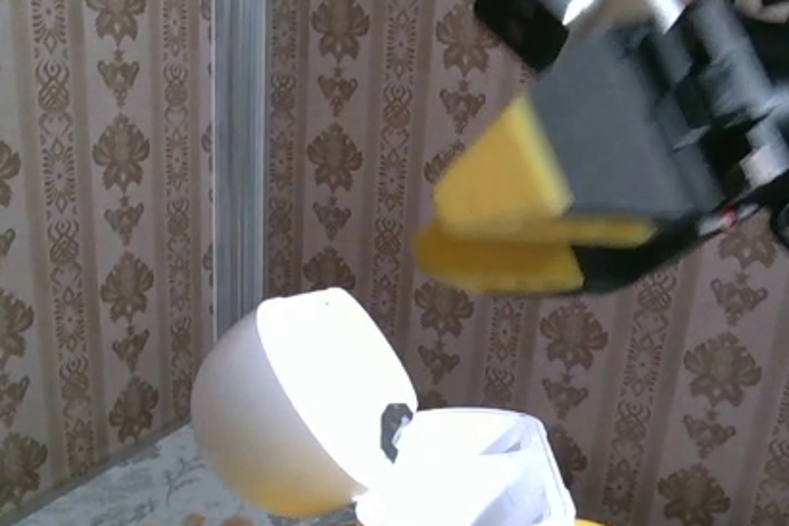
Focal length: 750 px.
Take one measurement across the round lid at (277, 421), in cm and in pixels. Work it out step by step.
True size ≈ 2.6 cm
Endpoints: (215, 465), (389, 345)
Apparent size = √((389 - 215)² + (465 - 345)²) = 211 px
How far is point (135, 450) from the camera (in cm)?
76.2
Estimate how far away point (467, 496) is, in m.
0.083
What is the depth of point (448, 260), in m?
0.268
